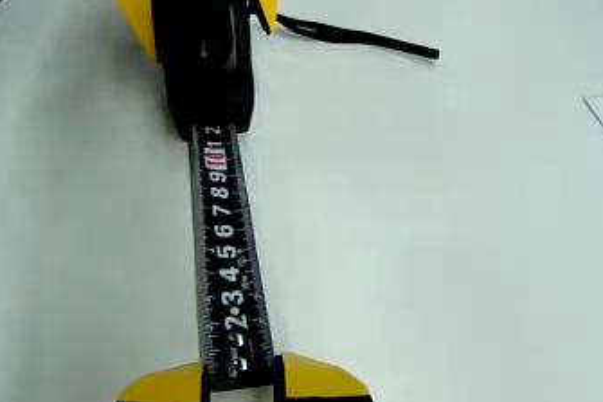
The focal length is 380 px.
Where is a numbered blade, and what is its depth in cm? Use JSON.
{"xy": [234, 323], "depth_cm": 12.7}
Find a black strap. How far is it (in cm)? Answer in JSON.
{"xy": [323, 33], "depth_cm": 25.1}
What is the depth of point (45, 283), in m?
0.150
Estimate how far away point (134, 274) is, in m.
0.152
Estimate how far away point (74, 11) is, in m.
0.320
